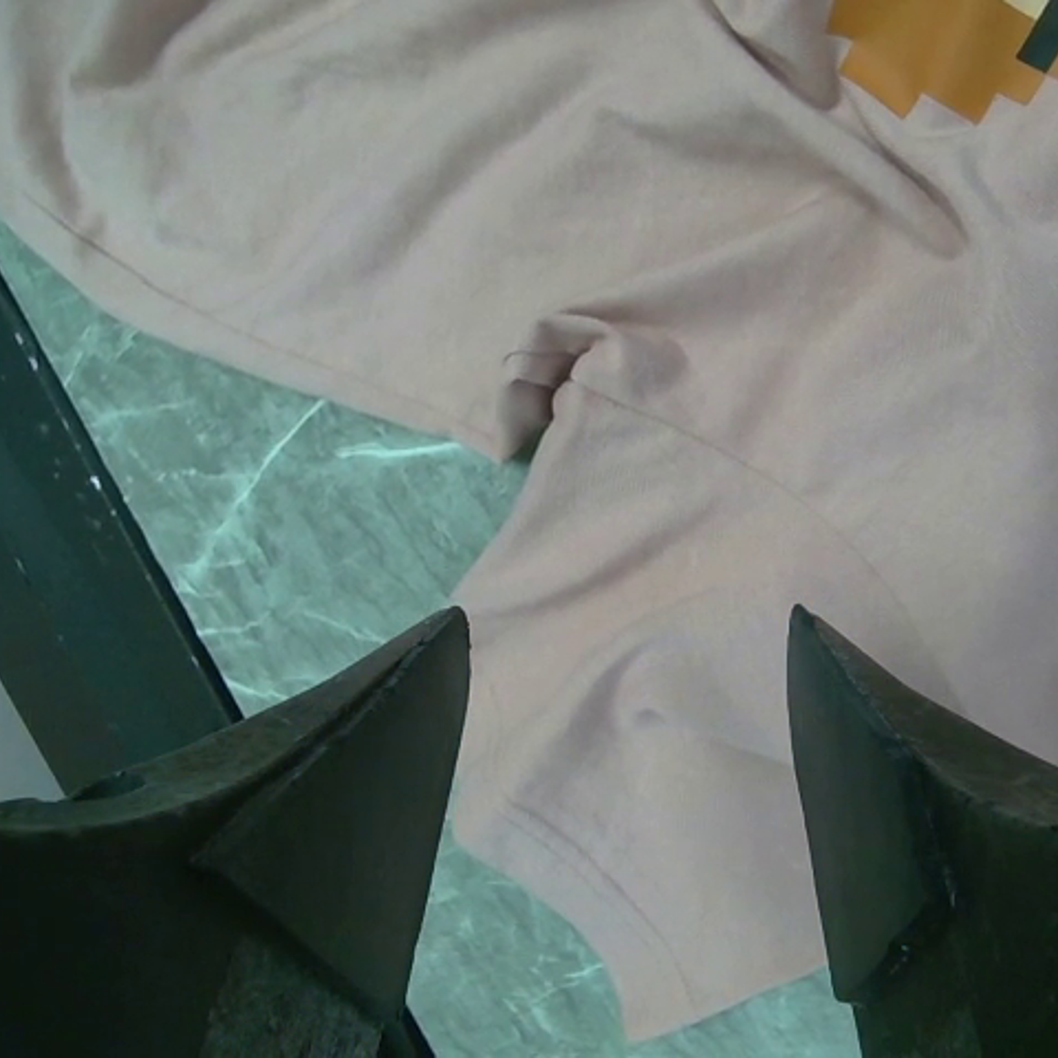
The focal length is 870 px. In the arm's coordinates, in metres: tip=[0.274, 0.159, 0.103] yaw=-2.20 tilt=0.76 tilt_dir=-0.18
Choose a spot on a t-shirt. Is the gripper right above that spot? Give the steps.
T-shirt: at (913, 318)
Spot straight below the gripper: (766, 529)
Error right in the picture ≈ 0.035 m
Error up in the picture ≈ 0.054 m
Picture right, in the arm's axes = (cos(yaw), sin(yaw)) = (cos(-2.20), sin(-2.20)) = (-0.589, -0.808)
Picture up, in the arm's axes = (-sin(yaw), cos(yaw)) = (0.808, -0.589)
Move = error right × picture right + error up × picture up = 0.035 × (-0.589, -0.808) + 0.054 × (0.808, -0.589) = (0.023, -0.060) m
Target = tip + move = (0.274, 0.159) + (0.023, -0.060) = (0.297, 0.099) m
Distance to move = √(0.023² + (-0.060)²) = 0.064 m
Lined up (within 0.02 m)? 0.064 ≥ 0.02, so no
